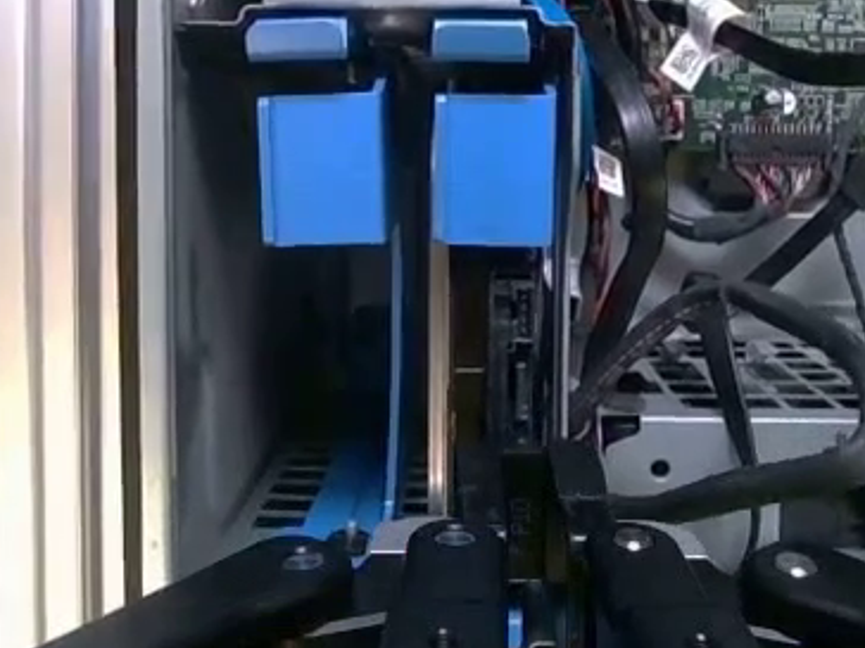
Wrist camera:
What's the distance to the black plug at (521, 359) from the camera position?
Approximately 6.6 inches
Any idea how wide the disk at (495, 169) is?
Approximately 0.8 inches
